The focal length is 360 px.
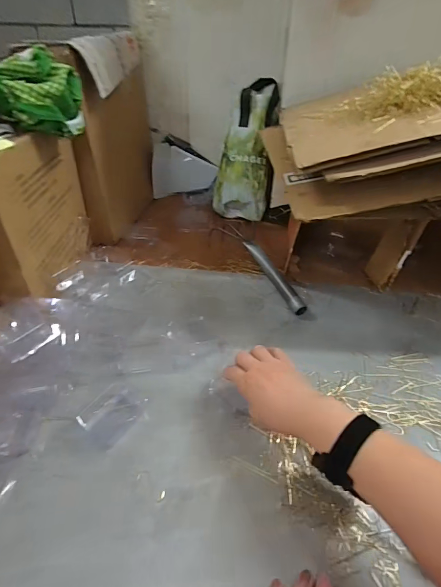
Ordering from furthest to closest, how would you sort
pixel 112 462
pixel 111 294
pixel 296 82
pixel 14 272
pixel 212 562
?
pixel 296 82 → pixel 111 294 → pixel 14 272 → pixel 112 462 → pixel 212 562

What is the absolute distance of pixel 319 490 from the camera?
0.415m

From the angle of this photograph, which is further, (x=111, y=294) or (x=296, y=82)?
(x=296, y=82)

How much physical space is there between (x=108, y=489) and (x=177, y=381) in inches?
6.56

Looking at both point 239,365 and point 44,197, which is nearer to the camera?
point 239,365

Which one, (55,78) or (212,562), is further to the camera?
(55,78)

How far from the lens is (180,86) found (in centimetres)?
94.7

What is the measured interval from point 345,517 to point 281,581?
0.319ft

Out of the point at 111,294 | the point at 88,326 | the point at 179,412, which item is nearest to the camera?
the point at 179,412

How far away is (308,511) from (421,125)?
0.512 m

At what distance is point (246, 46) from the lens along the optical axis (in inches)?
34.63

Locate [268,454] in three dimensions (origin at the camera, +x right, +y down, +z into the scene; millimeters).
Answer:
(59, 201, 446)

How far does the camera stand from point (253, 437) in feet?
1.518

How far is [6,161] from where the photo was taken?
490mm

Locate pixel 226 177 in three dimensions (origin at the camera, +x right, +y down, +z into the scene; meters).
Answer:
(0.013, -0.286, 0.893)

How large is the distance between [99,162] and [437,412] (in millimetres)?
735

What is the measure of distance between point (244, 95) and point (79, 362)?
2.321ft

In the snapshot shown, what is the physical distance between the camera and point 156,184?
3.282 feet

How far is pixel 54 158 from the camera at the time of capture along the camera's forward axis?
0.624 meters

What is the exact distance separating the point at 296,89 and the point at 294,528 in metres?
0.833

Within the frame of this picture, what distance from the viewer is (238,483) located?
0.419 metres

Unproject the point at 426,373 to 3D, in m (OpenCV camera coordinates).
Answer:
(0.319, 0.126, 0.565)

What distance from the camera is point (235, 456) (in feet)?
1.460
